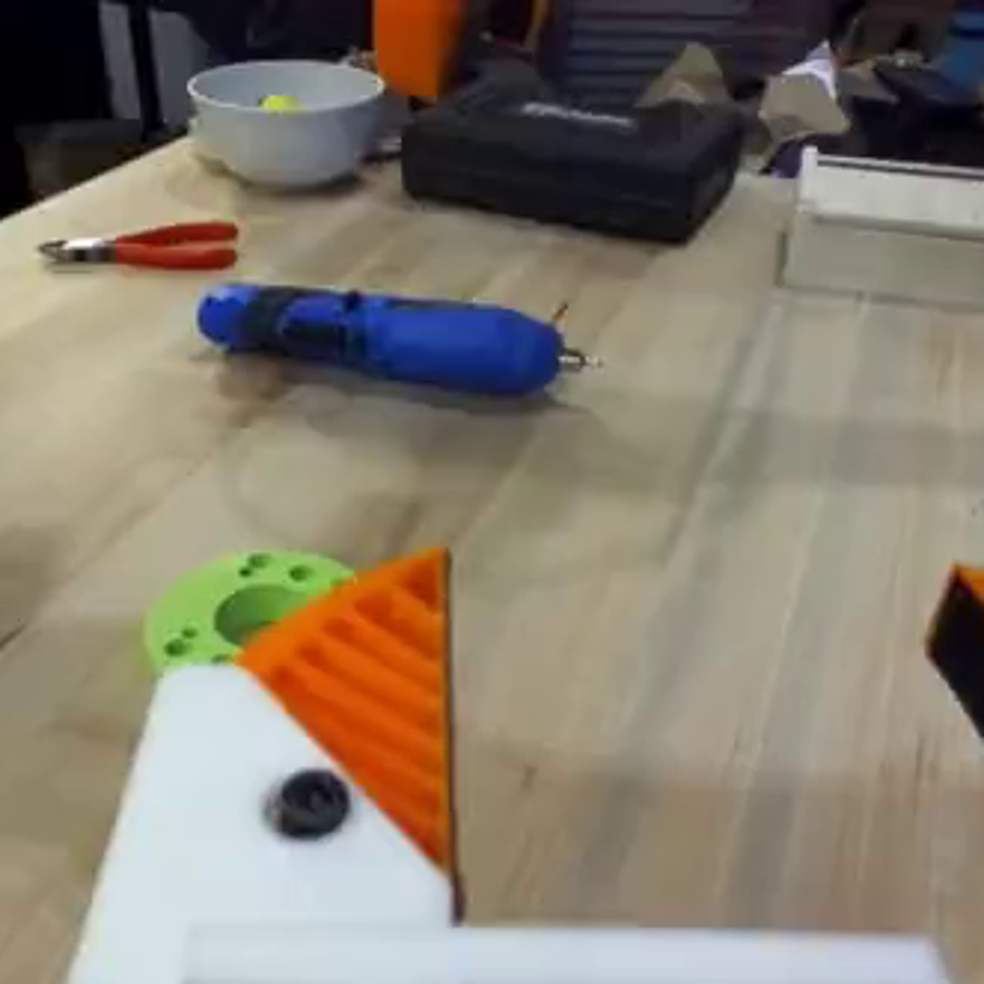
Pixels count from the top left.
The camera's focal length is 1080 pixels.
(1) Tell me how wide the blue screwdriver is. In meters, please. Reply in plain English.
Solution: Around 0.045 m, I'd say.
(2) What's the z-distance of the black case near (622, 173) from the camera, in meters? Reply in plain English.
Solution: Approximately 0.759 m.
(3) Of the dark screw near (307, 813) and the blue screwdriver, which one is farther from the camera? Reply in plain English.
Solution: The blue screwdriver is deeper.
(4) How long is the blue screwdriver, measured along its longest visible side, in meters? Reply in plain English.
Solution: Best guess, 0.223 m.
